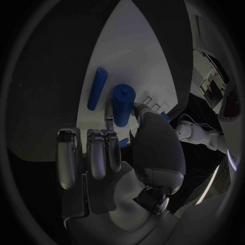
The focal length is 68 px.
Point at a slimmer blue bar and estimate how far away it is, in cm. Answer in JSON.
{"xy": [97, 88], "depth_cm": 7.5}
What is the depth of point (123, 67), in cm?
8.1
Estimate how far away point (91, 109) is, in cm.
9.5
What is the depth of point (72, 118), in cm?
11.8
